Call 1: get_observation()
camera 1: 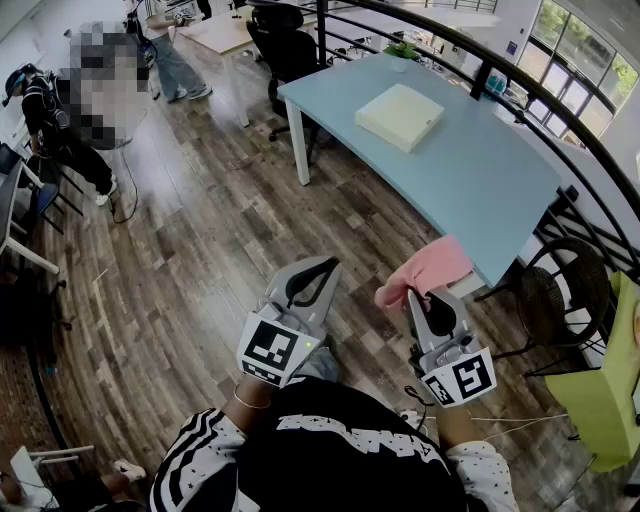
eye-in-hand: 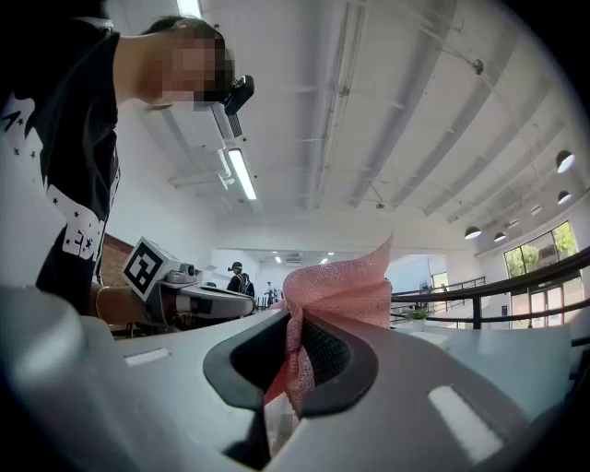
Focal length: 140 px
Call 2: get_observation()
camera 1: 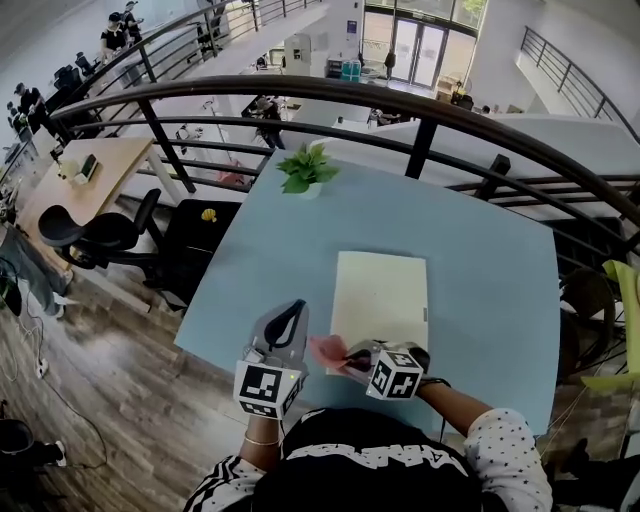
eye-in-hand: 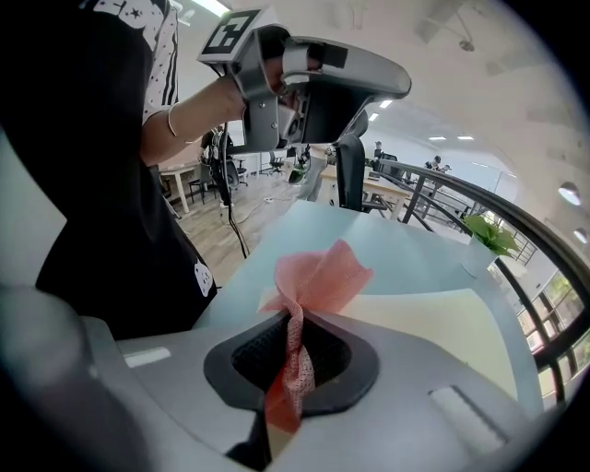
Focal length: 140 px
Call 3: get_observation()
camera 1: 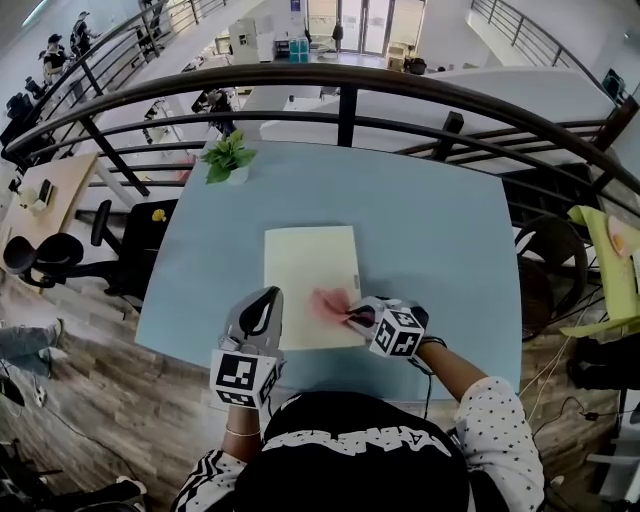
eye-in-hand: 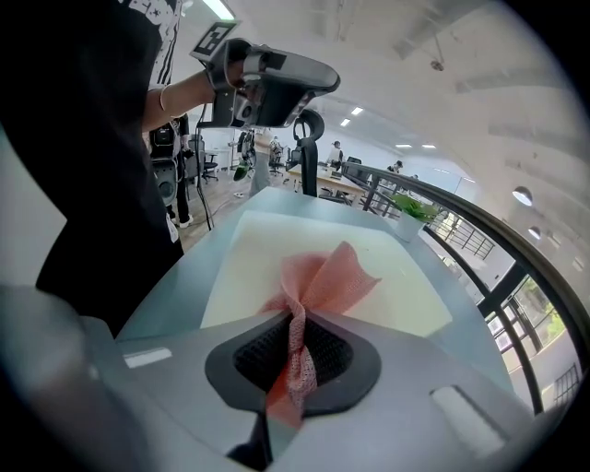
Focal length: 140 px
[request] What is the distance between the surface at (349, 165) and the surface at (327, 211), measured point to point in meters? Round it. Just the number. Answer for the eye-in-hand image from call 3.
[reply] 2.3
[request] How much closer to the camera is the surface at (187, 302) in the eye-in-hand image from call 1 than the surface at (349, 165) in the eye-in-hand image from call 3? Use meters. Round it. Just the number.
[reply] 2.1
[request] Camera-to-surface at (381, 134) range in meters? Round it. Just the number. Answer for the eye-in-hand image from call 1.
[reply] 2.0
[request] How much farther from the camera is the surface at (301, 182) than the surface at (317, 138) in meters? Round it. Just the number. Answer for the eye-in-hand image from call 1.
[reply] 1.2
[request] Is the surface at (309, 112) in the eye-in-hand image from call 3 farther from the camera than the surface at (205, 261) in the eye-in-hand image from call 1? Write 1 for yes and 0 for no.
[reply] 0
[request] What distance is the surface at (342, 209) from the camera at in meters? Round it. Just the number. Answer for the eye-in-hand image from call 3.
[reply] 0.6
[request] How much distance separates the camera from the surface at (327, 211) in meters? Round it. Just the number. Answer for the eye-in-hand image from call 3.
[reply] 0.5
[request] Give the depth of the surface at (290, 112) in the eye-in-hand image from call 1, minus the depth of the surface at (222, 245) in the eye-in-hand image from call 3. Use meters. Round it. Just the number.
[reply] 1.5
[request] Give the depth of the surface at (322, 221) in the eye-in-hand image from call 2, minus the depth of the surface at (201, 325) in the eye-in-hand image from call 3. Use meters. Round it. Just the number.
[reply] 0.3
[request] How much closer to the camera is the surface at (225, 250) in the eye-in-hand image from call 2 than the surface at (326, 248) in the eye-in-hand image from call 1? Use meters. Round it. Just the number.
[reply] 2.3
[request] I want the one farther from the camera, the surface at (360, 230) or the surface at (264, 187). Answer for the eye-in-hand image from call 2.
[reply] surface at (264, 187)
